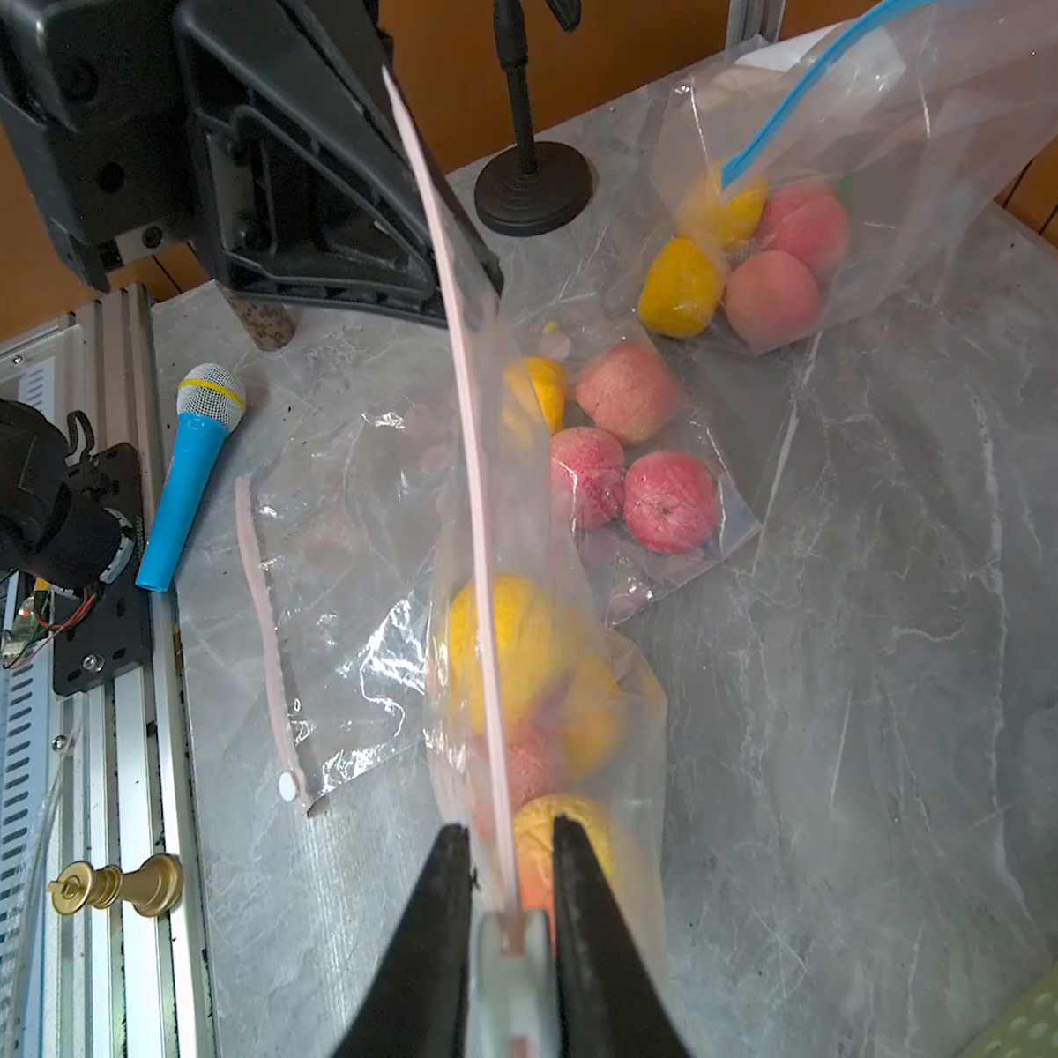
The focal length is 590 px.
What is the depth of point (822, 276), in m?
0.429
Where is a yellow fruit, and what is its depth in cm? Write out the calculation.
Position in the image: (683, 280)
Edges: (647, 274), (717, 305)
Size in pixels = sqrt((717 - 647)**2 + (305 - 274)**2) = 77 px
Real size ~ 5.5 cm
Depth = focal length * real size / size in pixels = 590 * 5.5 / 77 = 42.1 cm
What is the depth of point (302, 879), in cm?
34.7
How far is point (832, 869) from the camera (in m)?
0.304
